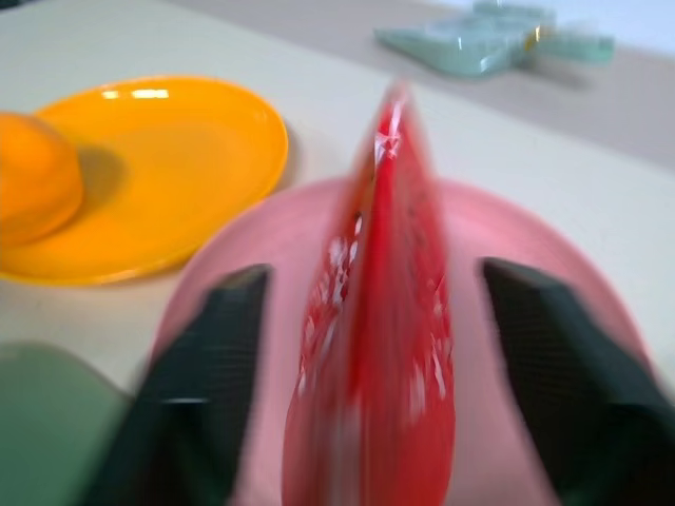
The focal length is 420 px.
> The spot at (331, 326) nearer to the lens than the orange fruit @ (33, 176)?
yes
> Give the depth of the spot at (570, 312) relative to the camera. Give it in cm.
approx. 7.3 cm
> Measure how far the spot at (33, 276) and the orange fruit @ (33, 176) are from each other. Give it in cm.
approx. 5.2 cm
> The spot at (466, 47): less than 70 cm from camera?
yes
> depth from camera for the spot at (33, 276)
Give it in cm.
approx. 20.3 cm
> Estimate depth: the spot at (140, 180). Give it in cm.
approx. 27.0 cm
